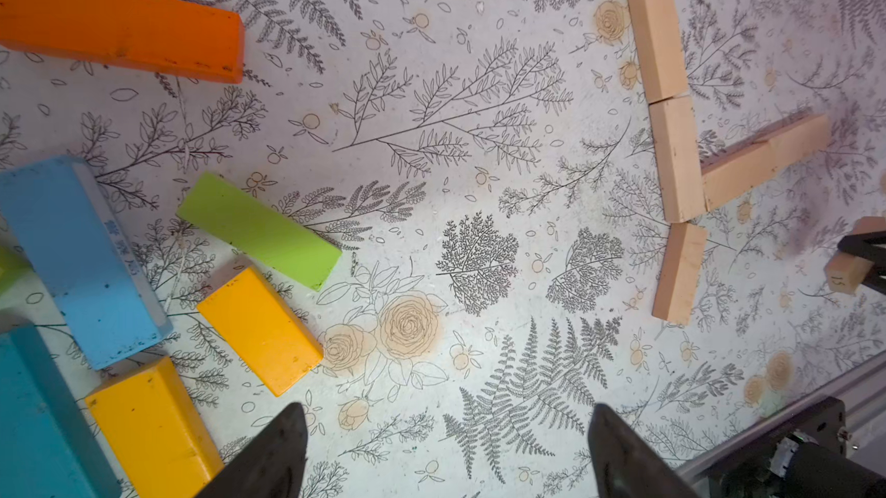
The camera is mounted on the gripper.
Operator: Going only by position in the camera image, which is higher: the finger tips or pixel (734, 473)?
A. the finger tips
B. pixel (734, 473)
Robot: A
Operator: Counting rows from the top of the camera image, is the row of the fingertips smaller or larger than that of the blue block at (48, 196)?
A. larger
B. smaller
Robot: A
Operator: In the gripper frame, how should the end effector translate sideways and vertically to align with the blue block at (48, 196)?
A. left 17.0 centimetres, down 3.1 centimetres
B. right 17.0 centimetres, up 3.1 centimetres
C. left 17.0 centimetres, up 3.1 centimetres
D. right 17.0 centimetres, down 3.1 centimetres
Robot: C
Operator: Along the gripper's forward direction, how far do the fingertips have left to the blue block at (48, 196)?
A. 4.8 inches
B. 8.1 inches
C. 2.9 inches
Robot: C
